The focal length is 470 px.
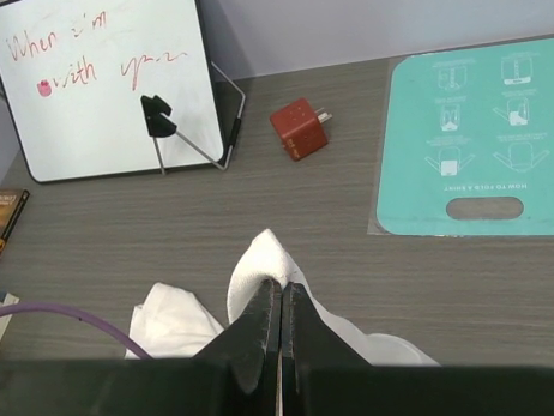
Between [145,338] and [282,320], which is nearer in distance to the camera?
[282,320]

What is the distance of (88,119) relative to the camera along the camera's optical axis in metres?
0.777

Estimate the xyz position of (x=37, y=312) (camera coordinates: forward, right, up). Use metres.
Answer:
(0.702, -0.358, -0.157)

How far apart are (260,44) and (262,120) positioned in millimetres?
119

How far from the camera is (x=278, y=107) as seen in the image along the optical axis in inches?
29.43

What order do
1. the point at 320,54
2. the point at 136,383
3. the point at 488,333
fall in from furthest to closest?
the point at 320,54 > the point at 488,333 > the point at 136,383

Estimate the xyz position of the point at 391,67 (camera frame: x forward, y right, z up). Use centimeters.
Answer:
(70.5, 17.1, 20.8)

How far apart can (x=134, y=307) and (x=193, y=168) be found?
234mm

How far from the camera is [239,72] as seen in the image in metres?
0.811

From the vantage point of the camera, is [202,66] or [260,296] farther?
[202,66]

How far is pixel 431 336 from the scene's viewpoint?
0.480 m

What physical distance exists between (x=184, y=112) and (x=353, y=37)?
0.896 feet

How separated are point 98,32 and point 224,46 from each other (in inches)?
7.43

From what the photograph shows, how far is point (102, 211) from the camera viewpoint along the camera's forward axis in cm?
76.7

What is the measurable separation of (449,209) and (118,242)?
0.479m

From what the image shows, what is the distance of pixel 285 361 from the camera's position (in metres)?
0.082

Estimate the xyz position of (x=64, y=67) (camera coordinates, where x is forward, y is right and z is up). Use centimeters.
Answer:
(76.7, -33.8, 22.2)

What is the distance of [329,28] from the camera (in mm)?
700

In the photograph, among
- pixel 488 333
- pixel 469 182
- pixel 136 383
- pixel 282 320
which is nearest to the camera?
pixel 136 383

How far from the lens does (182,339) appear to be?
561 mm

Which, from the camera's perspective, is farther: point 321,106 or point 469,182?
point 321,106

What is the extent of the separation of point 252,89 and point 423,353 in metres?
0.510

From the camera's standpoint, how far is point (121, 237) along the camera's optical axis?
2.363 feet
